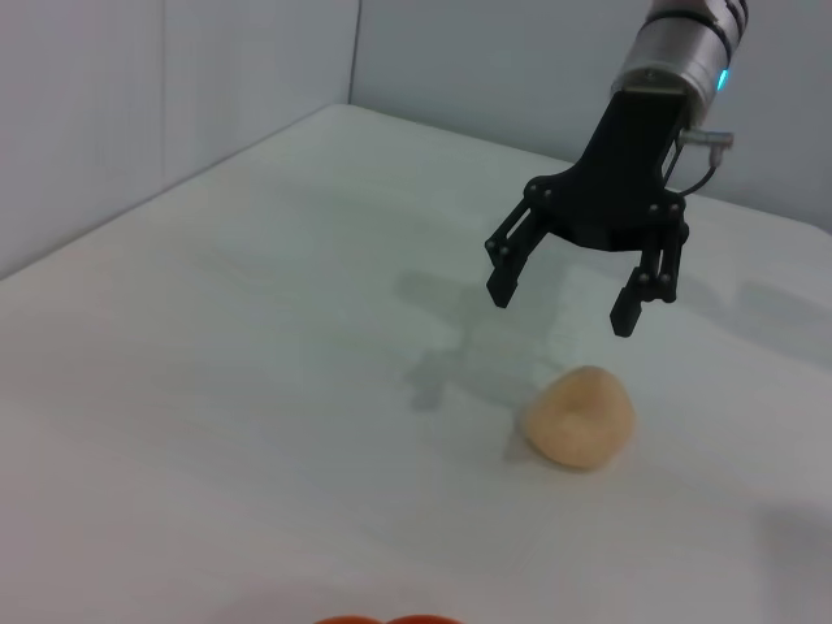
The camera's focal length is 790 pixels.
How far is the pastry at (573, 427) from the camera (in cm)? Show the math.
Real size ≈ 6.5 cm
Endpoints: (541, 455), (623, 387)
Apparent size = √((623 - 541)² + (455 - 387)²) = 107 px
Depth = focal length × real size / apparent size = 790 × 6.5 / 107 = 48.0 cm
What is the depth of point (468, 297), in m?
0.624
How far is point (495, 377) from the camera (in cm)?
54.0
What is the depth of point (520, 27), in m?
0.894
